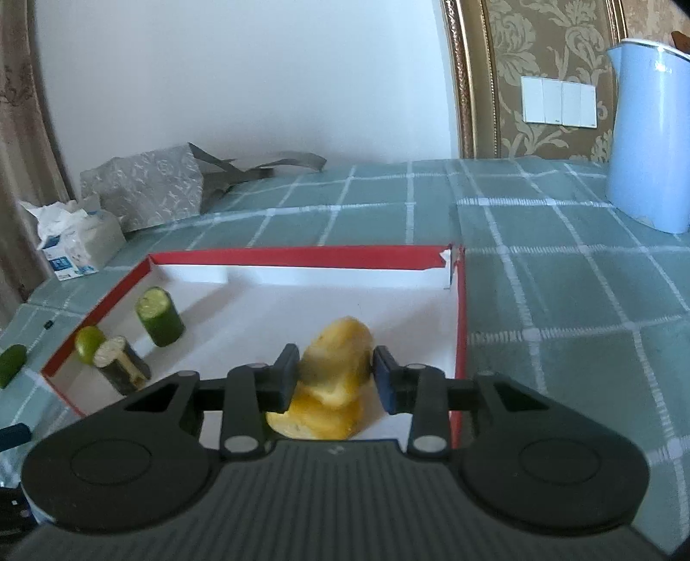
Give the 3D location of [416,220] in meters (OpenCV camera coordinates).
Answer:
(0.089, -0.058, 0.341)

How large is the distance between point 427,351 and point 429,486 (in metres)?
0.155

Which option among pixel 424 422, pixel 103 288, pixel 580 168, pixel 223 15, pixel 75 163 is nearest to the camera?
pixel 424 422

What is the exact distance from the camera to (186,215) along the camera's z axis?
461 millimetres

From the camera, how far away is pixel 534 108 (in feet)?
1.496

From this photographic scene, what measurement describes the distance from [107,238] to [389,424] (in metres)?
0.499

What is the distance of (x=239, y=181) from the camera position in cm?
58.1

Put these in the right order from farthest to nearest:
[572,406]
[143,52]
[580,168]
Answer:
[143,52], [580,168], [572,406]

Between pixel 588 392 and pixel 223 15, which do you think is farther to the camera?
pixel 223 15

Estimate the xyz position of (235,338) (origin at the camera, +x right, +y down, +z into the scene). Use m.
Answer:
(-0.076, 0.050, 0.235)

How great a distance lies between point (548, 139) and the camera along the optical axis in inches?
19.14

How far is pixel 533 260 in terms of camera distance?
0.249 meters

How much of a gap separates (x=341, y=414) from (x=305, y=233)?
25.5cm

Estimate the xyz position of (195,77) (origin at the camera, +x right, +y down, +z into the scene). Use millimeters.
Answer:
(-338, -475, 621)

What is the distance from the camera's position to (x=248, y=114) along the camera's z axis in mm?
665

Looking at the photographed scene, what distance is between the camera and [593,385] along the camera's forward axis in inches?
5.56

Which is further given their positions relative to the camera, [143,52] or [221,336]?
[143,52]

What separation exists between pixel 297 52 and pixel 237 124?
0.225 metres

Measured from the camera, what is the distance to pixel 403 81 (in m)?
0.567

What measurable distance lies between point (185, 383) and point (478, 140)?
604 mm

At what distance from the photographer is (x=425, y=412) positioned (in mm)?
69

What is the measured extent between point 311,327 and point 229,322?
0.072 meters

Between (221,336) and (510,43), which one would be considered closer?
(221,336)
